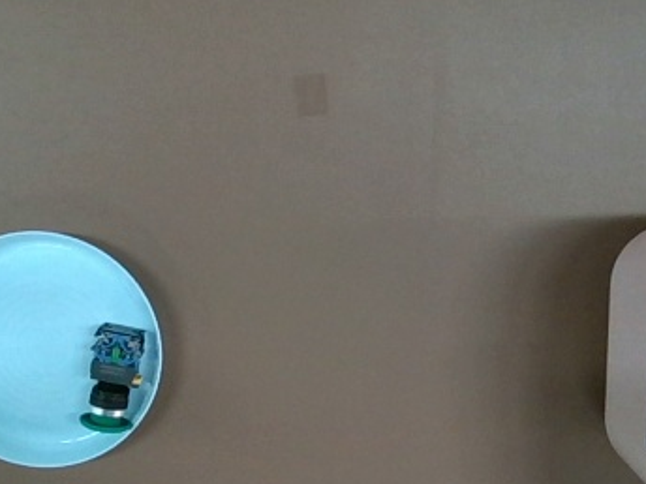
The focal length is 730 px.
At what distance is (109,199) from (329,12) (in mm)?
215

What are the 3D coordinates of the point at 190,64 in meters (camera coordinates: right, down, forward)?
(-0.098, -0.130, 0.542)

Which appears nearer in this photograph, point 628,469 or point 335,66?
point 335,66

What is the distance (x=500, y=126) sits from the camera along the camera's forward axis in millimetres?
560

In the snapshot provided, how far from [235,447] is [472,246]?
24.4 cm

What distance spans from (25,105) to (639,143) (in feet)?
1.52

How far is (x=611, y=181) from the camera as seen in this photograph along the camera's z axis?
569 millimetres

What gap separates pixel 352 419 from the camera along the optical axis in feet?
1.89

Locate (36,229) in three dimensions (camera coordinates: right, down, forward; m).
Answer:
(-0.220, -0.009, 0.547)

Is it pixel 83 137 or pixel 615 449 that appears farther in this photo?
pixel 615 449

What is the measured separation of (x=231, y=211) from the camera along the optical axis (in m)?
0.55

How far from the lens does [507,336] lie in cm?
57.6

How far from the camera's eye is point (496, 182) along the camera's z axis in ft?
1.85

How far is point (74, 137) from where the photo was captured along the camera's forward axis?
54.2cm

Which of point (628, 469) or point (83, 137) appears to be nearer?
point (83, 137)

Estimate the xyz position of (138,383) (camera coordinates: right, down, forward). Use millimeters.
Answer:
(-139, 106, 532)

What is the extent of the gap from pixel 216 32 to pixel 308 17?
0.07 meters

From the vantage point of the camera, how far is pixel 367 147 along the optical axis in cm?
55.6

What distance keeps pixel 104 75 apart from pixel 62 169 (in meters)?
0.08

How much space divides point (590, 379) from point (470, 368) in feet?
0.32

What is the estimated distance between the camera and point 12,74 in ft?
1.75
